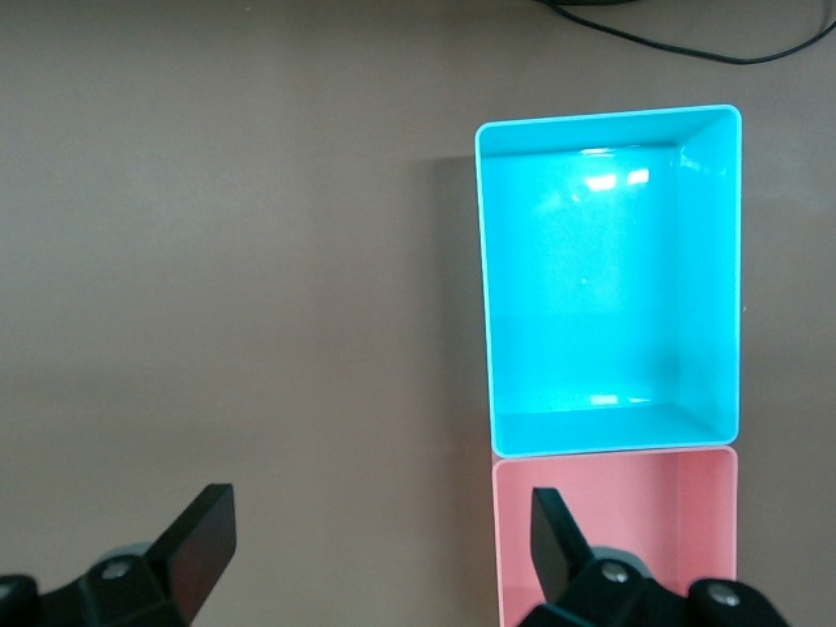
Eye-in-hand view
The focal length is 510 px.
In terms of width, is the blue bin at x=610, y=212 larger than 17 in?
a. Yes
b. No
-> b
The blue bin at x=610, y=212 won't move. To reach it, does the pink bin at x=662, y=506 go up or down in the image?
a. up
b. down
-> a
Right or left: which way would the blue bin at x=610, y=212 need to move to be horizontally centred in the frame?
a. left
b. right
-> a
